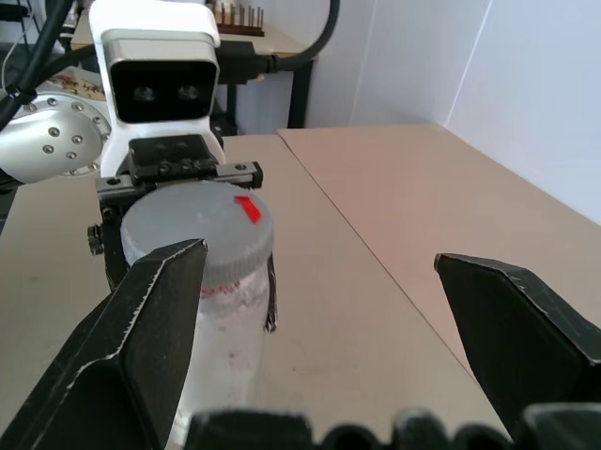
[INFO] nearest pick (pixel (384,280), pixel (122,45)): pixel (122,45)
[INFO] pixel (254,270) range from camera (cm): 12.1
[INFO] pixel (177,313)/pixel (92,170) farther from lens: pixel (92,170)
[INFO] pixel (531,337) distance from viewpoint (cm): 6.6
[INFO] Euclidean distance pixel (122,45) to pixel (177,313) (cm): 11.0
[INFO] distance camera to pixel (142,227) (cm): 12.2
